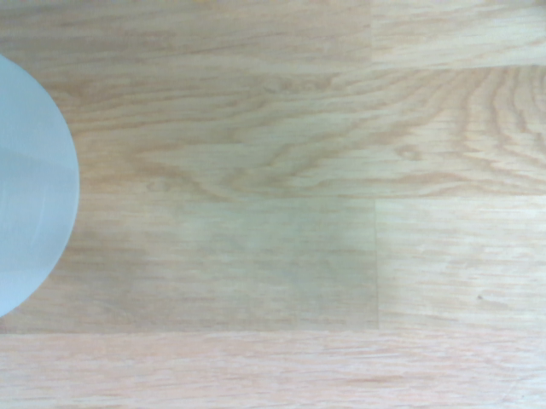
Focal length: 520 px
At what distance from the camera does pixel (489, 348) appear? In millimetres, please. approximately 203 mm
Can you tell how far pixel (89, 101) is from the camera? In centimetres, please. approximately 21.2 cm
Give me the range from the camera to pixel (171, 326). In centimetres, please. approximately 20.8 cm
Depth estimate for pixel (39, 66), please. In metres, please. approximately 0.212 m
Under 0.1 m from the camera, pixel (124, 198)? no
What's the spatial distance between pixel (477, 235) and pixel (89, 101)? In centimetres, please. approximately 16.4 cm
